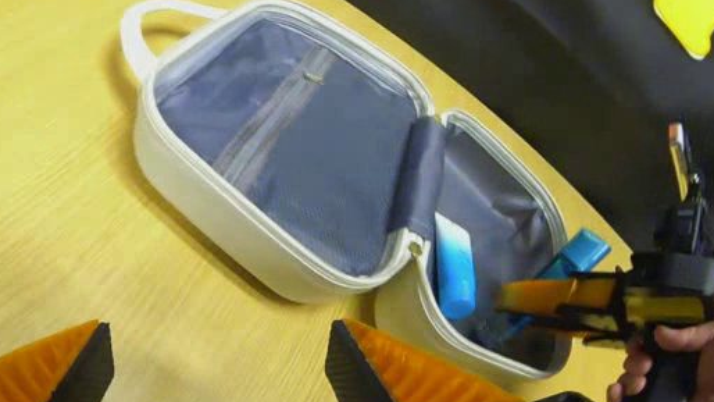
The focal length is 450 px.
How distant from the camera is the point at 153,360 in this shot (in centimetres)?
21.7

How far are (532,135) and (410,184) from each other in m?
0.485

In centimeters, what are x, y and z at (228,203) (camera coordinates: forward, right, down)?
(23.8, -7.1, 0.2)

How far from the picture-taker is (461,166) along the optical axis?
1.595 ft

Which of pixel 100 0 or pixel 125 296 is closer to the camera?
pixel 125 296

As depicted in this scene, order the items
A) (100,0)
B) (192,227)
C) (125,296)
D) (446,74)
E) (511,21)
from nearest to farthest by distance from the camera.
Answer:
(125,296) < (192,227) < (100,0) < (511,21) < (446,74)

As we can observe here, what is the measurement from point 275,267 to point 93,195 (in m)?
0.125

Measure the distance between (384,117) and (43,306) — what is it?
0.323 m

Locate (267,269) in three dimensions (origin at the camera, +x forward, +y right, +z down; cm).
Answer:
(26.5, -5.3, 4.8)

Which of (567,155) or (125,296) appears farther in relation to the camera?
(567,155)

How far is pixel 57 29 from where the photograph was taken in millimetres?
273

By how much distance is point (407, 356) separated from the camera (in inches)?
5.10

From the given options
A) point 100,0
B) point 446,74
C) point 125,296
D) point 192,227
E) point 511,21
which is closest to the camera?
point 125,296

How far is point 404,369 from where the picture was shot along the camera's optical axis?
4.83 inches

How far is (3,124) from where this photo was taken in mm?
213

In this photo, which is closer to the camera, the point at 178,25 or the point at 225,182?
the point at 225,182

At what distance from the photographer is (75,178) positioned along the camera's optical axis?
0.772 ft

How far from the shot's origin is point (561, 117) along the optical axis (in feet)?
2.273

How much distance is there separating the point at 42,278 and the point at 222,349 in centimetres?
11.7

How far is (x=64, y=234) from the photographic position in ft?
0.705

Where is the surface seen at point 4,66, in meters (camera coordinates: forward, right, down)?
(0.228, -0.249, -0.107)

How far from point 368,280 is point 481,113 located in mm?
513

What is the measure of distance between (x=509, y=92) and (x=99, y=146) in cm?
63.2
